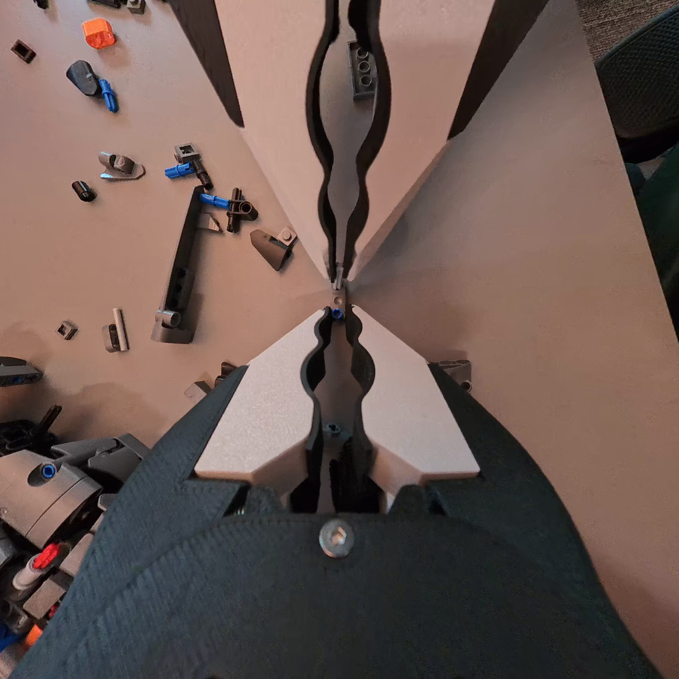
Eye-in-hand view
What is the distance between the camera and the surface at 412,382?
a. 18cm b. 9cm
b.
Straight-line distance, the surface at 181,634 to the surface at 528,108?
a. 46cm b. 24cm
b.
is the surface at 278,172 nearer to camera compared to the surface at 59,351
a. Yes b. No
a.
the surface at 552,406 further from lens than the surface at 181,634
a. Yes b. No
a.
